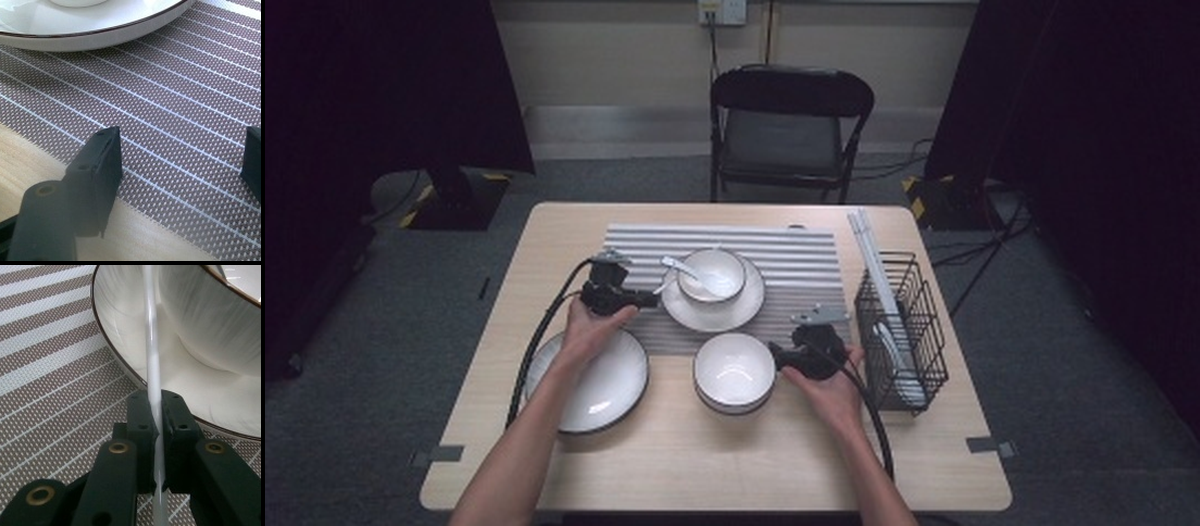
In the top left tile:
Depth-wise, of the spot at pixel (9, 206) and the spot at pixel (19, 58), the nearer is the spot at pixel (9, 206).
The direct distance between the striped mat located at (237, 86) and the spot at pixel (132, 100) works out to 61 millimeters.
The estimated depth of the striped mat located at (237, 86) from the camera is 128 millimeters.
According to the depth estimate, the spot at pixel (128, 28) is 117 millimeters from the camera.
